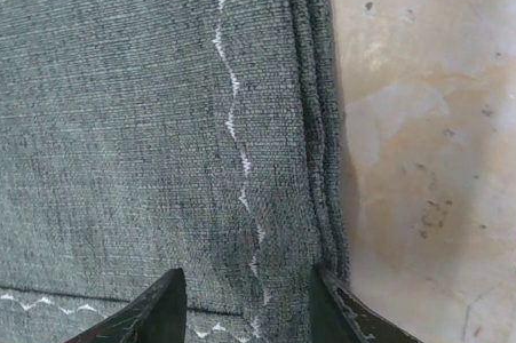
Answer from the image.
Operator: How far across, left or right, is the cloth at <56, 137> from the jaws?
Robot: Something like 6.6 cm to the left.
Operator: After a 3.8 cm push forward along its pointing axis, is the end effector still shy of the cloth at <56, 137>?
Robot: yes
